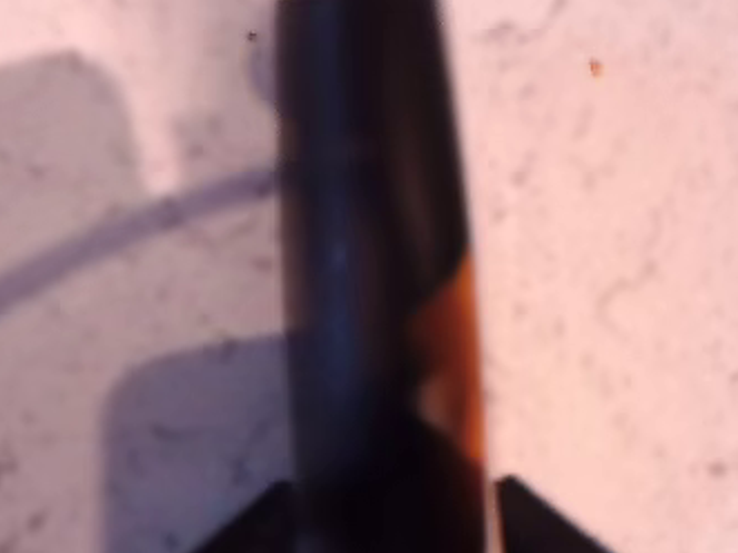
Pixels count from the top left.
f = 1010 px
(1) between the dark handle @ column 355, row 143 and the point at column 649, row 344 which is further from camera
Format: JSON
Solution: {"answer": "point at column 649, row 344"}
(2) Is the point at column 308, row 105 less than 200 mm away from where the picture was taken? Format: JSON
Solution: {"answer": true}
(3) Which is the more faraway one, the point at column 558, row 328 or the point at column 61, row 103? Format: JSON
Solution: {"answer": "point at column 558, row 328"}
